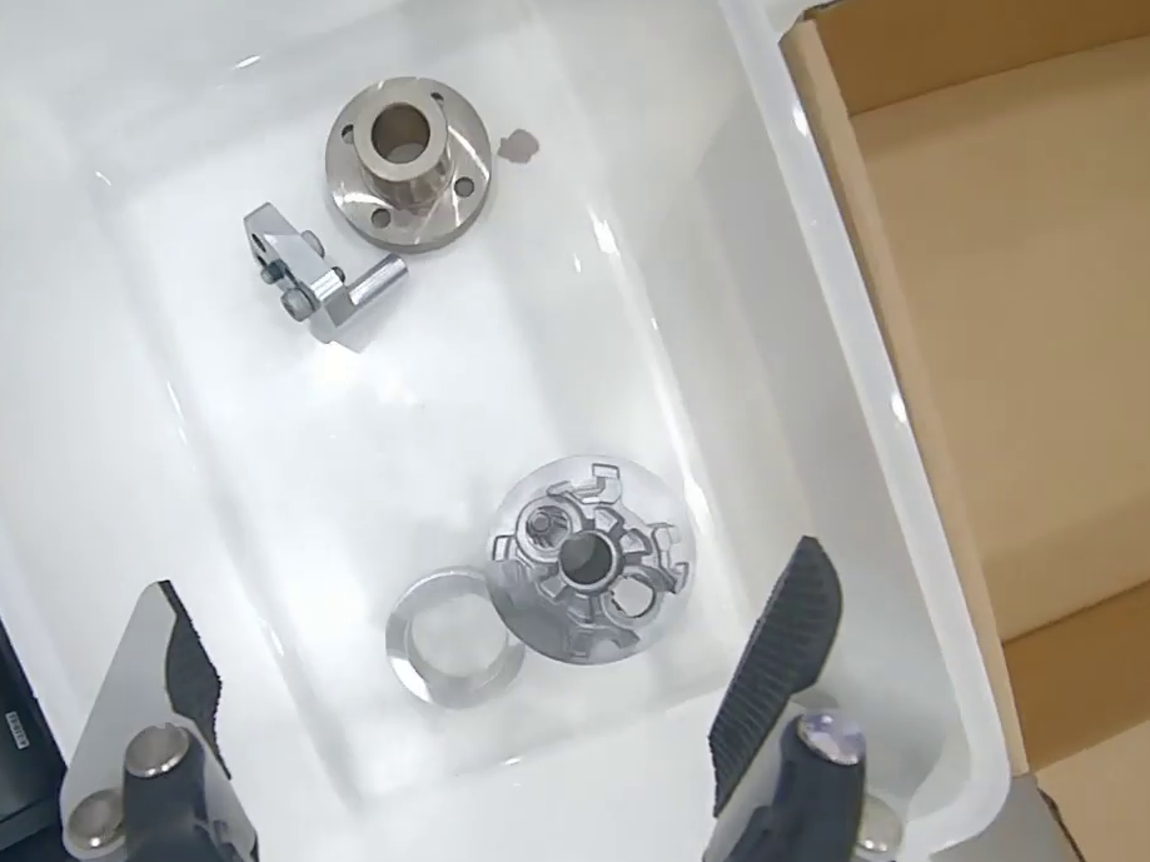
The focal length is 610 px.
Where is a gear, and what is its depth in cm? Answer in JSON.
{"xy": [588, 574], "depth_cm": 17.0}
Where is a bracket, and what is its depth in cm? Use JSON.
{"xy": [314, 282], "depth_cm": 19.6}
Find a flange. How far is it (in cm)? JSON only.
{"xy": [406, 164], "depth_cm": 19.2}
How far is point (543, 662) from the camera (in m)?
0.223
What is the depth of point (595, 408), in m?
0.218
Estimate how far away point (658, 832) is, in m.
0.227
